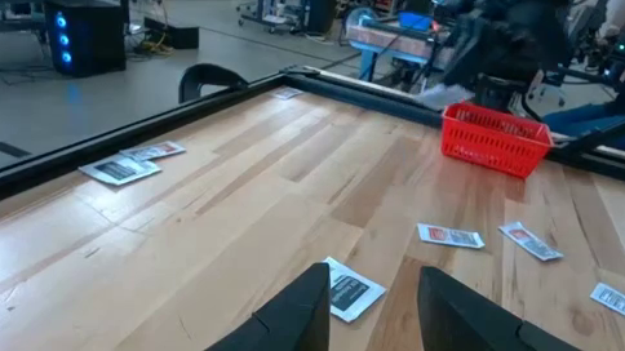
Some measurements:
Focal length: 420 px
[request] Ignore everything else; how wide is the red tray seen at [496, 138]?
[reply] Probably around 14.6 centimeters.
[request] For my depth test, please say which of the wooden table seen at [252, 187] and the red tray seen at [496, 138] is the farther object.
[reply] The red tray, it's more distant.
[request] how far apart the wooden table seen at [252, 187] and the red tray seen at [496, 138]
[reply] Estimated: 35.0 centimeters.
